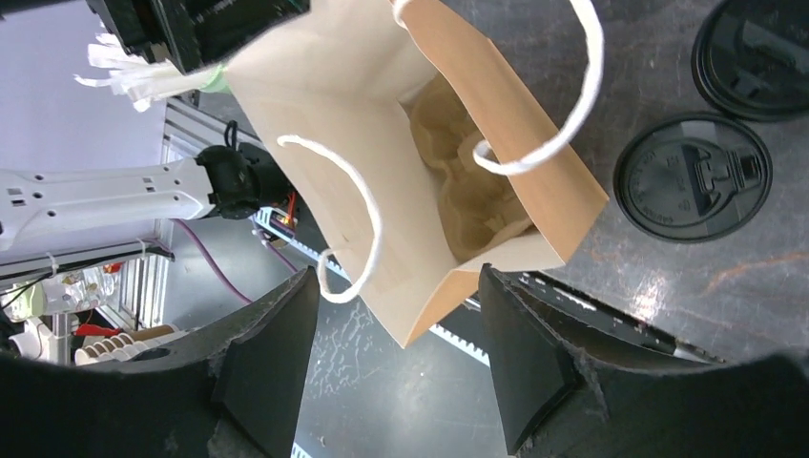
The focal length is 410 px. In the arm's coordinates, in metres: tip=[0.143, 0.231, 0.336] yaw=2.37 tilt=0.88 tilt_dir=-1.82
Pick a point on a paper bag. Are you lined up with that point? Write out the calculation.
Paper bag: pixel (327, 76)
Spot straight below the gripper: (565, 205)
Error right in the picture ≈ -0.148 m
Error up in the picture ≈ 0.110 m
Picture right, in the arm's axes = (cos(yaw), sin(yaw)) = (cos(2.37), sin(2.37)) = (-0.717, 0.697)
Picture up, in the arm's axes = (-sin(yaw), cos(yaw)) = (-0.697, -0.717)
Move = error right × picture right + error up × picture up = -0.148 × (-0.717, 0.697) + 0.110 × (-0.697, -0.717) = (0.029, -0.182) m
Goal = tip + move = (0.143, 0.231) + (0.029, -0.182) = (0.172, 0.049) m
Distance to move = √(0.029² + (-0.182)²) = 0.184 m
Lined up (within 0.02 m)? 0.184 ≥ 0.02, so no
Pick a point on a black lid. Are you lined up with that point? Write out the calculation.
Black lid: pixel (692, 181)
Spot straight below the gripper: (565, 205)
Error right in the picture ≈ 0.100 m
Error up in the picture ≈ 0.029 m
Picture right, in the arm's axes = (cos(yaw), sin(yaw)) = (cos(2.37), sin(2.37)) = (-0.717, 0.697)
Picture up, in the arm's axes = (-sin(yaw), cos(yaw)) = (-0.697, -0.717)
Move = error right × picture right + error up × picture up = 0.100 × (-0.717, 0.697) + 0.029 × (-0.697, -0.717) = (-0.092, 0.049) m
Goal = tip + move = (0.143, 0.231) + (-0.092, 0.049) = (0.051, 0.280) m
Distance to move = √((-0.092)² + 0.049²) = 0.104 m
Lined up (within 0.02 m)? 0.104 ≥ 0.02, so no
